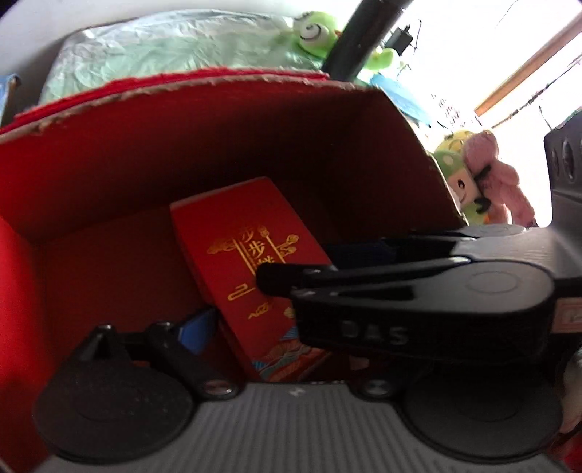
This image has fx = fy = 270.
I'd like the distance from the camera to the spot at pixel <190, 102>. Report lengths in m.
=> 0.129
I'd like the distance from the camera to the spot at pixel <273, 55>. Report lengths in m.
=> 0.362
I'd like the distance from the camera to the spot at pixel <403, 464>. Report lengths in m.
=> 0.033
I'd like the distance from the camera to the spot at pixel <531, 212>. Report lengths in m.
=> 0.253
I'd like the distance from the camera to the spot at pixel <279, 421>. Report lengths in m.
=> 0.048
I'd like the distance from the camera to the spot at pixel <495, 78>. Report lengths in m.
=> 0.846
